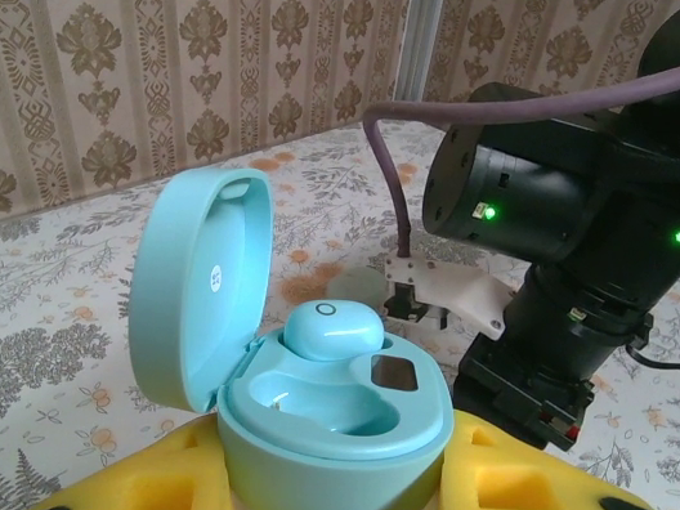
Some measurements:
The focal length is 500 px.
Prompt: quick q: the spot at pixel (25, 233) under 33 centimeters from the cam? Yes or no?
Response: no

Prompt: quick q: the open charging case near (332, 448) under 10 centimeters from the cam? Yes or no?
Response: yes

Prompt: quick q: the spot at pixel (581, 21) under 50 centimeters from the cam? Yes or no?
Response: no

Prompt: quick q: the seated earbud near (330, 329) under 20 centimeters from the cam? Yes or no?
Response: yes

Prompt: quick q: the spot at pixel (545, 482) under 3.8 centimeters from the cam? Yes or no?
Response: no

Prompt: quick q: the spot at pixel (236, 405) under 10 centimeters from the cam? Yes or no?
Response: yes

